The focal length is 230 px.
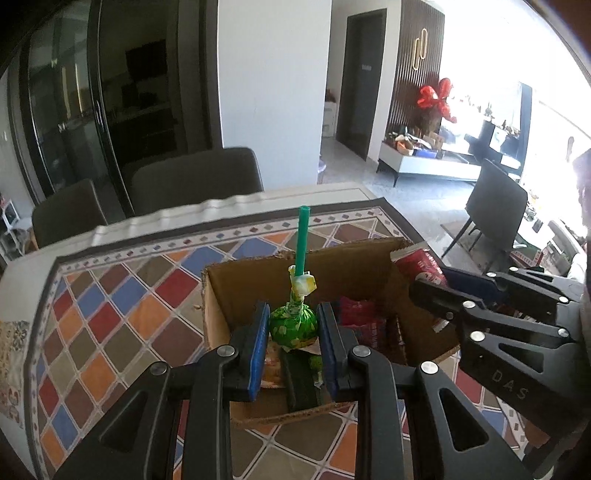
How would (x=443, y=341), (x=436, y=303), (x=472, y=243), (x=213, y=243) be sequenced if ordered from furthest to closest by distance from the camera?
(x=472, y=243) → (x=213, y=243) → (x=443, y=341) → (x=436, y=303)

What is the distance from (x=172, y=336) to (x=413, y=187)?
2670 mm

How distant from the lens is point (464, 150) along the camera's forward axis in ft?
7.985

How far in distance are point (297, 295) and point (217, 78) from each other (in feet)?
4.045

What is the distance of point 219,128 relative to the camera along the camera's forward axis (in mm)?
1069

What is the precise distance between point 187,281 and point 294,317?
33.2 centimetres

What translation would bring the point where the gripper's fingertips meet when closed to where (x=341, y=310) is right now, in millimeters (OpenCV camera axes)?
(67, 46, 168)

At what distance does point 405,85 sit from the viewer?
1.709 m

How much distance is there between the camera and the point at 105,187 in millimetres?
1111

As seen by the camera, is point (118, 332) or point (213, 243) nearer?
point (118, 332)

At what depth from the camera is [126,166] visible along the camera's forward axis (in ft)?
7.936

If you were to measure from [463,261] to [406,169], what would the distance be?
3.683ft

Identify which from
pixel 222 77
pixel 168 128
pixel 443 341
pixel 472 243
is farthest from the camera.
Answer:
pixel 168 128

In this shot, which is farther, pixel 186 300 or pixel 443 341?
pixel 186 300

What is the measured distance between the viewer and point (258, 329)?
3.69 inches

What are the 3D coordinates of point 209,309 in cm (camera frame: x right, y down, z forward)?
(-7.3, 5.2, 18.6)

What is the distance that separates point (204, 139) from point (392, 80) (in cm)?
199.3

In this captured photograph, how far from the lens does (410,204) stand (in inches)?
78.74

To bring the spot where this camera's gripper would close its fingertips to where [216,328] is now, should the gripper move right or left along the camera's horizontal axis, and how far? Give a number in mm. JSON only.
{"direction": "left", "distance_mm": 71}

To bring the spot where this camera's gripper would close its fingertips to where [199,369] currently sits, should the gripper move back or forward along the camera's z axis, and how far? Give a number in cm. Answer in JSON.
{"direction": "back", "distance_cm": 6.4}

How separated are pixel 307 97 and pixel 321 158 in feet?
5.289

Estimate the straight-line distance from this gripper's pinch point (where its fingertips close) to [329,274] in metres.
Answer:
0.136

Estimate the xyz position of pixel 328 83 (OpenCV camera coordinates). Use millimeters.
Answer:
(573, -2716, 2905)

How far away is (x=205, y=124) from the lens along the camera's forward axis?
1.117 meters

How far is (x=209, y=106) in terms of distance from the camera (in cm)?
96.0

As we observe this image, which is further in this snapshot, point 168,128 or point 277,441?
point 168,128

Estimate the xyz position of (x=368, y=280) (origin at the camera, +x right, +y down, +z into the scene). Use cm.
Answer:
(10.2, 3.9, 29.1)
